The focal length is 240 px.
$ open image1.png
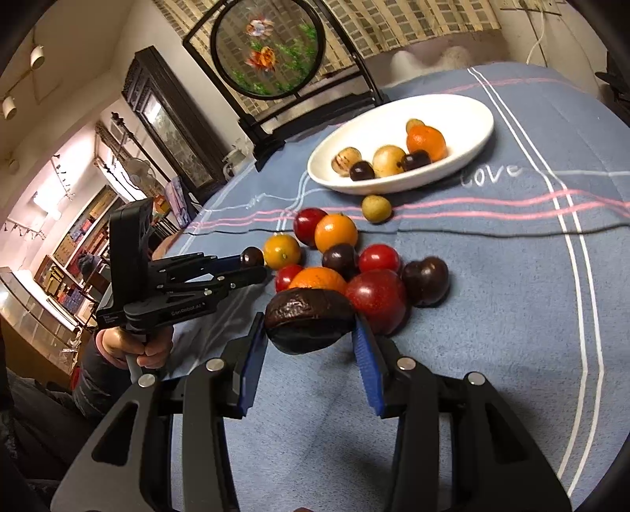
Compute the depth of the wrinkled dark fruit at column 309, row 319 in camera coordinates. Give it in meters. 0.101 m.
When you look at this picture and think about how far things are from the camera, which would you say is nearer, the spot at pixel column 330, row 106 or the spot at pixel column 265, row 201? The spot at pixel column 265, row 201.
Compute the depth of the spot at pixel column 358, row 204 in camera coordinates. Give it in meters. 0.254 m.
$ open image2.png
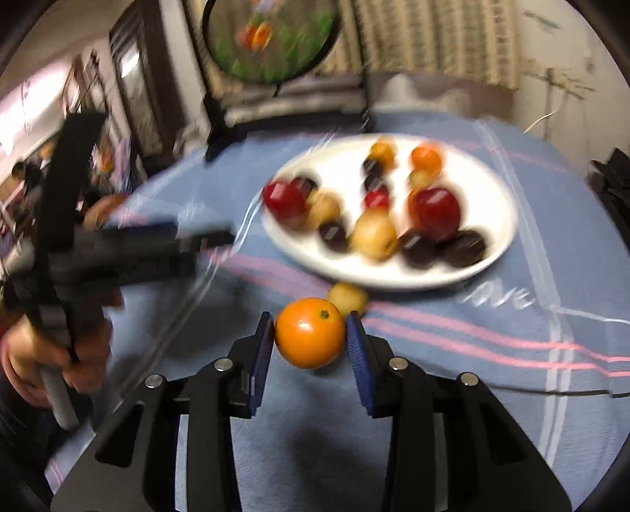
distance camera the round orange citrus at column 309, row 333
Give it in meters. 0.113 m.
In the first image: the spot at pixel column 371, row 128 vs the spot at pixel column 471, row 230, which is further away The spot at pixel column 371, row 128.
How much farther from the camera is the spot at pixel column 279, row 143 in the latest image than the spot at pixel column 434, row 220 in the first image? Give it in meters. 0.262 m.
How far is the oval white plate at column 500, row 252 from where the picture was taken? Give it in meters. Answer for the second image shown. 0.138 m.
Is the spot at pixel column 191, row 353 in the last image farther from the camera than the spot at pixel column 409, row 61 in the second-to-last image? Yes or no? No.
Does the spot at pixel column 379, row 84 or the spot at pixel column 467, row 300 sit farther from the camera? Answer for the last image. The spot at pixel column 379, row 84.
